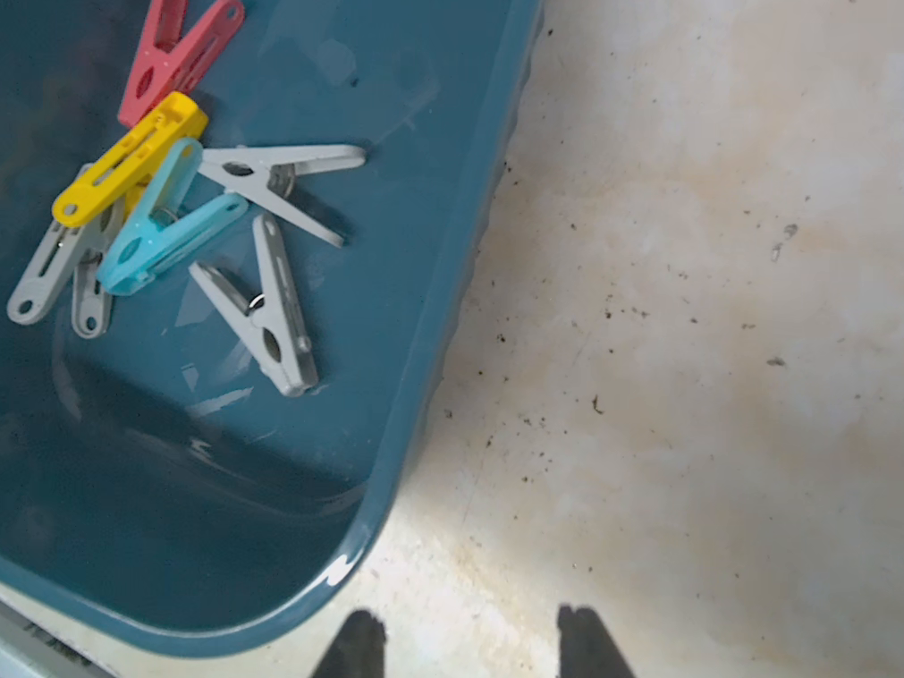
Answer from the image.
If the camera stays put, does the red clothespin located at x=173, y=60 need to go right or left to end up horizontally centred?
Right.
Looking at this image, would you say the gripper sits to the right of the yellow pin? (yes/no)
Yes.
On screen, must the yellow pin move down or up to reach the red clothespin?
Up.
